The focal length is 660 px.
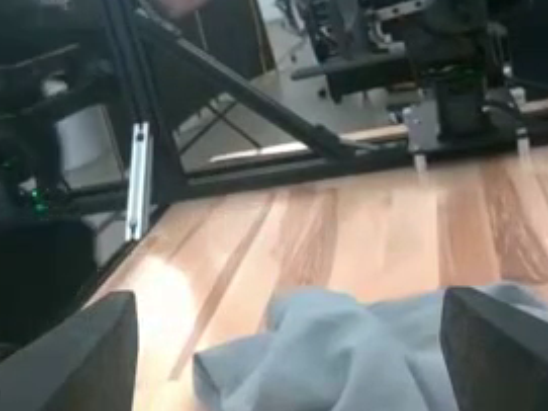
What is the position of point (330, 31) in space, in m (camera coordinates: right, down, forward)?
(0.049, -0.154, 0.585)

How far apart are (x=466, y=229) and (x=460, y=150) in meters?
0.172

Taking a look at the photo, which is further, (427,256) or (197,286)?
(197,286)

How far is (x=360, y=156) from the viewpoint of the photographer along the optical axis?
758 millimetres

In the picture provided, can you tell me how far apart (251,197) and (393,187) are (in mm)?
172

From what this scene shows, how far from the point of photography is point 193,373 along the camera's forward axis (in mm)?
455

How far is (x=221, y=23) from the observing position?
5.243 m

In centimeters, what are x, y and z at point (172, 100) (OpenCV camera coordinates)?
(-12.4, -12.8, 78.9)

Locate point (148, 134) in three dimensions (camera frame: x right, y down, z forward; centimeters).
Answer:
(-15.4, -8.6, 79.1)

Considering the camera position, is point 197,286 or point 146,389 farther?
point 197,286

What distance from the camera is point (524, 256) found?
19.97 inches

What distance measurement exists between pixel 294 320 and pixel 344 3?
31.1cm

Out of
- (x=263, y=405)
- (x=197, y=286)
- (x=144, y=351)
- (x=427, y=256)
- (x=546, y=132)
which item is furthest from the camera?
(x=546, y=132)

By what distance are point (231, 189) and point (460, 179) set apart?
273mm

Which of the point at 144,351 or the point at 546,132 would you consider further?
the point at 546,132

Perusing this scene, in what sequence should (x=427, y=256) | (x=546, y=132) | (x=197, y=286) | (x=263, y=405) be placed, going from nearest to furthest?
(x=263, y=405)
(x=427, y=256)
(x=197, y=286)
(x=546, y=132)

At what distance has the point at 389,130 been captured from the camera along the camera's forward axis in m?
0.853

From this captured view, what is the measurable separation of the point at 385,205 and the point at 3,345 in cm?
37.7

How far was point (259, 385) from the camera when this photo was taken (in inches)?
12.87

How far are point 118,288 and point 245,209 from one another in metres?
0.183

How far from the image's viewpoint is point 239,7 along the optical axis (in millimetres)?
5405

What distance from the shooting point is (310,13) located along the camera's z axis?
0.594 meters

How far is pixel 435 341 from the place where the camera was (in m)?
0.352
